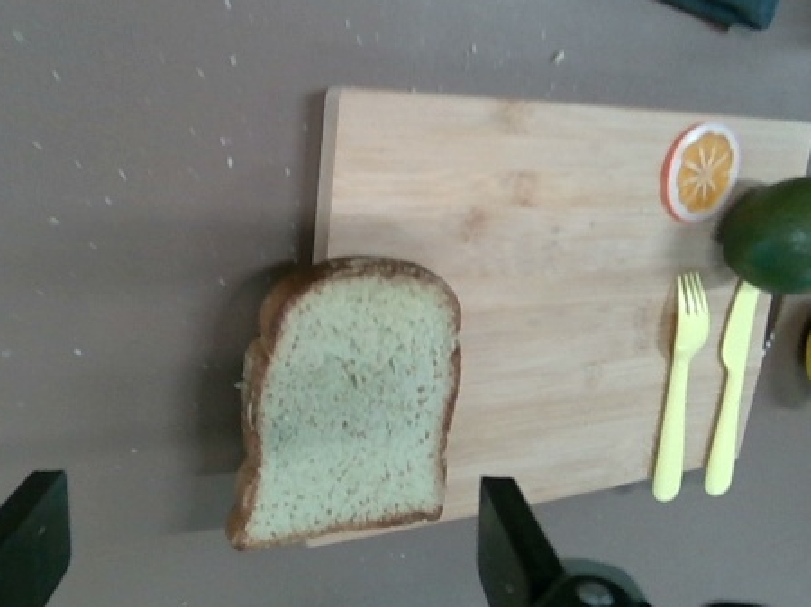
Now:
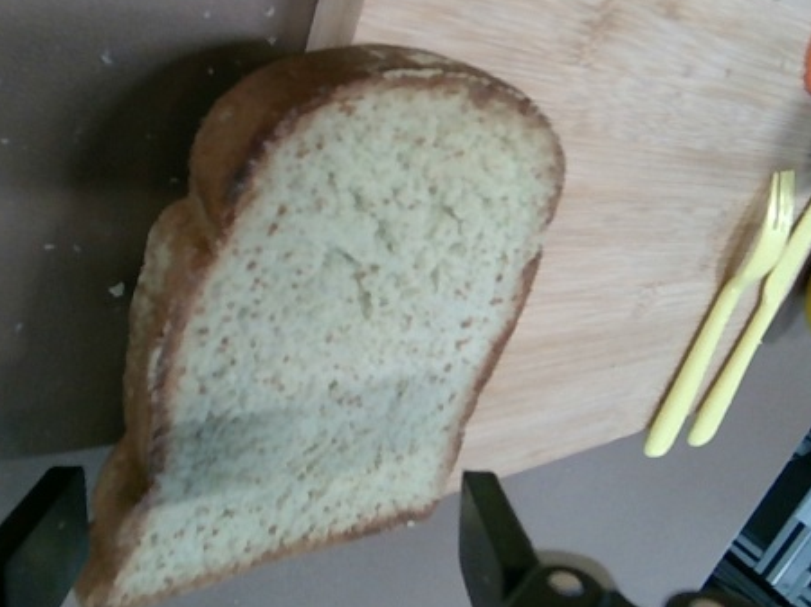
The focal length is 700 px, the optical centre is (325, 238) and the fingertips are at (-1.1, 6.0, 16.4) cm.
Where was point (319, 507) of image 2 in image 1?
[355, 500]
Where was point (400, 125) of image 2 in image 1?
[348, 294]
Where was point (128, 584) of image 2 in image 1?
[252, 532]
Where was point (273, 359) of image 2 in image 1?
[307, 410]
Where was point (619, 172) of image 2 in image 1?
[527, 294]
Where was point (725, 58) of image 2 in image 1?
[585, 217]
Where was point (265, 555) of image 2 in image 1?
[328, 528]
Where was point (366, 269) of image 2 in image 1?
[348, 362]
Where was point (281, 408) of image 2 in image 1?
[317, 436]
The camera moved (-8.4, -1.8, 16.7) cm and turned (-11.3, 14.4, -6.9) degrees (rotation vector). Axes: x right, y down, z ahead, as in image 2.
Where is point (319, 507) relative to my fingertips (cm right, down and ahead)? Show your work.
Match in image 1: (355, 500)
Lens distortion: small
Without the rotation = (355, 500) rotated by (11.3, -14.4, 6.9) degrees = (157, 347)
Parallax in x = 157 − 319 = -162 px
Pixels from centre = 157 − 325 = -168 px
Depth = (focal length × move right − pixels from centre × move ahead) / parallax = (700 × (-8.4) − (-168) × 16.7) / (-162) = (-5880 − (-2805.6)) / (-162) = -3074.4 / (-162) = 19.0 cm
Right of the camera = (x − centre x) × depth / focal length = (319 − 325) × 19.0 / 700 = -0.2 cm
Down from the camera = (y − centre y) × depth / focal length = (507 − 238) × 19.0 / 700 = 7.3 cm
From the fingertips = (right, down, depth) − fingertips = (-0.2, 7.3, 19.0) − (-1.1, 6.0, 16.4) = (0.9, 1.3, 2.6) cm
Would closing now pinch that exact spot? no
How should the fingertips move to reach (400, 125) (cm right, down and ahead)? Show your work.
Match in image 1: (348, 294)
Lens distortion: small
Without the rotation = (348, 294) rotated by (11.3, -14.4, 6.9) degrees = (171, 146)
Parallax in x = 171 − 400 = -229 px
Pixels from centre = 171 − 325 = -154 px
Depth = (focal length × move right − pixels from centre × move ahead) / parallax = (700 × (-8.4) − (-154) × 16.7) / (-229) = (-5880 − (-2571.8)) / (-229) = -3308.2 / (-229) = 14.4 cm
Right of the camera = (x − centre x) × depth / focal length = (400 − 325) × 14.4 / 700 = 1.5 cm
Down from the camera = (y − centre y) × depth / focal length = (125 − 238) × 14.4 / 700 = -2.3 cm
From the fingertips = (right, down, depth) − fingertips = (1.5, -2.3, 14.4) − (-1.1, 6.0, 16.4) = (2.6, -8.3, -2.0) cm
Would closing now pinch that exact spot? no
